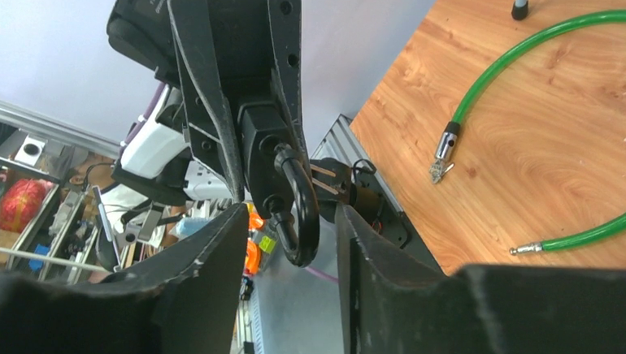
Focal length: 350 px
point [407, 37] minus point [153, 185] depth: 0.228m
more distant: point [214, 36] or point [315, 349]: point [315, 349]
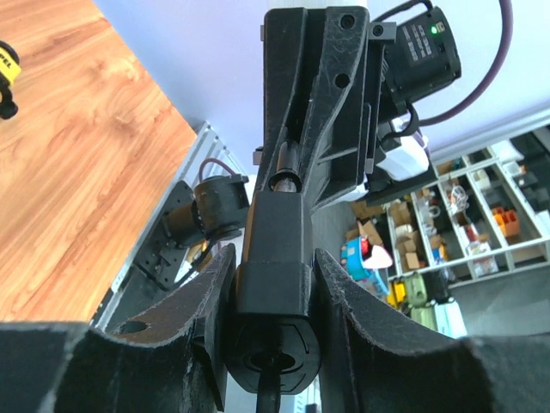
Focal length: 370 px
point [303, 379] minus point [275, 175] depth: -0.042m
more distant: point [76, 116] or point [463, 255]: point [463, 255]
